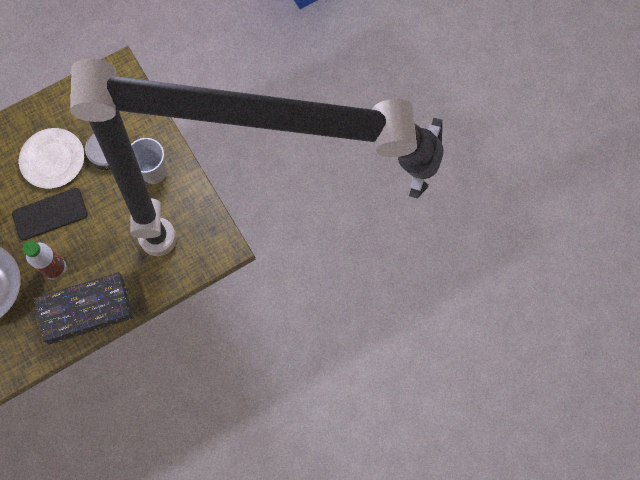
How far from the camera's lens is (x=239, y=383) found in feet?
8.203

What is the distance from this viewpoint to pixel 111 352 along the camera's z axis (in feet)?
8.298

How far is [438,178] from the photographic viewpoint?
2696 millimetres

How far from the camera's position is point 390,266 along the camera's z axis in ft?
8.558

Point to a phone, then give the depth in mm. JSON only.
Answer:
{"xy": [49, 214], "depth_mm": 1736}

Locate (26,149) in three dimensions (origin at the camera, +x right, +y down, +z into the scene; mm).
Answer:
(-634, -196, 1776)

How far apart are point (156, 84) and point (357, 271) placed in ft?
5.170

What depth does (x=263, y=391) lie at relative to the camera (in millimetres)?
2493

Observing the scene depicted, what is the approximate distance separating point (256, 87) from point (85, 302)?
4.392 feet

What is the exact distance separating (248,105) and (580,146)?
6.197ft

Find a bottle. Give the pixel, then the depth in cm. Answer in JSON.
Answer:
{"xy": [44, 260], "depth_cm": 159.9}

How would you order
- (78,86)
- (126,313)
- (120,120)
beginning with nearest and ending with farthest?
(78,86) < (120,120) < (126,313)

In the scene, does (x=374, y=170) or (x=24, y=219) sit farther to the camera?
(x=374, y=170)

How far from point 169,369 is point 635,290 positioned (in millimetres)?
1474

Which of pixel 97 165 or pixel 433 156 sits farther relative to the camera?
pixel 97 165

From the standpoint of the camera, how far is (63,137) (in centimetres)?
178.6

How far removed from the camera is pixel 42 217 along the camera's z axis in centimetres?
173.4

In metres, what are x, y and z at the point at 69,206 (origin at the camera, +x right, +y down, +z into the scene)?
(-0.531, -0.071, 1.741)

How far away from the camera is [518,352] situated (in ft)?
8.289
